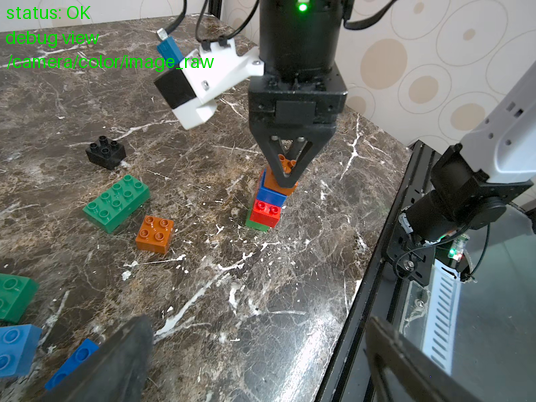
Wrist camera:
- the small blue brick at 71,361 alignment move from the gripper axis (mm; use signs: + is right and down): -133, 81
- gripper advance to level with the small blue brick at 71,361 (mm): 33
